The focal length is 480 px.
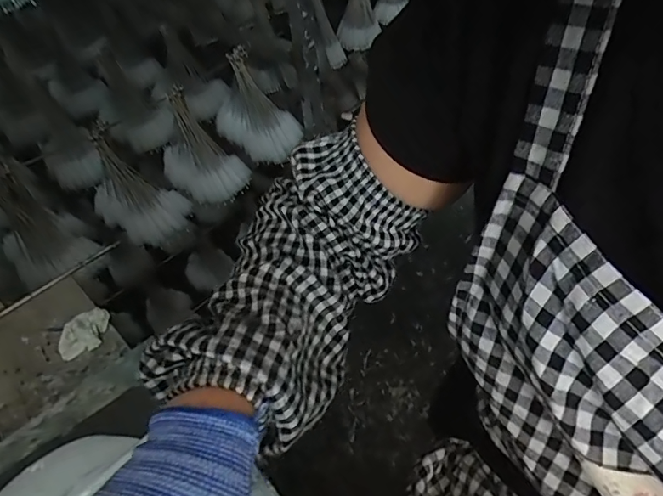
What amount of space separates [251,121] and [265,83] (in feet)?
0.397

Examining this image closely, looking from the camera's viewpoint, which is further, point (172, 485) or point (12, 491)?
point (12, 491)

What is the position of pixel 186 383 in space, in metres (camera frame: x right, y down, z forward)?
(-0.074, 0.069, 0.247)

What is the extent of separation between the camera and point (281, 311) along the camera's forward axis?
294 mm

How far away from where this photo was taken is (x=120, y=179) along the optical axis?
2.591ft

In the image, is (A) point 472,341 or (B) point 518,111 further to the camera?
(A) point 472,341

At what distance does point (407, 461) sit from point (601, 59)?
1031 millimetres

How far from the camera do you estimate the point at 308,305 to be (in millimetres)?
325

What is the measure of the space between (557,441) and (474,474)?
152 mm

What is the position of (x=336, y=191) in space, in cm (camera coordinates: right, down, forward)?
(0.3, -4.1, 34.8)

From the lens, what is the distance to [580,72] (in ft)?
0.667

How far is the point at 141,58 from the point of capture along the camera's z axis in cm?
105.3

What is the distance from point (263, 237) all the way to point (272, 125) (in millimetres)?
607

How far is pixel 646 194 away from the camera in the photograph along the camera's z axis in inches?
7.55

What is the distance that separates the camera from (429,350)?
1242mm

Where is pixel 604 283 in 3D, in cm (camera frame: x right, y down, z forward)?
(12.1, 1.6, 21.2)

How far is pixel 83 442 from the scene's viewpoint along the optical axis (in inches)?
16.40

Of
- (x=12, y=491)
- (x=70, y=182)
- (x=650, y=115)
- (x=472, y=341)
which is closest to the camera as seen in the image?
(x=650, y=115)

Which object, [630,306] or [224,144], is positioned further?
[224,144]

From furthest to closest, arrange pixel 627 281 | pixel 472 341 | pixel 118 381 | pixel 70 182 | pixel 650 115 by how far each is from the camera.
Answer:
pixel 70 182
pixel 118 381
pixel 472 341
pixel 627 281
pixel 650 115

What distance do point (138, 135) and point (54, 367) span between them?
1.912 feet

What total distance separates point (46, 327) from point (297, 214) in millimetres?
352

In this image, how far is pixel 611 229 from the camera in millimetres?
205
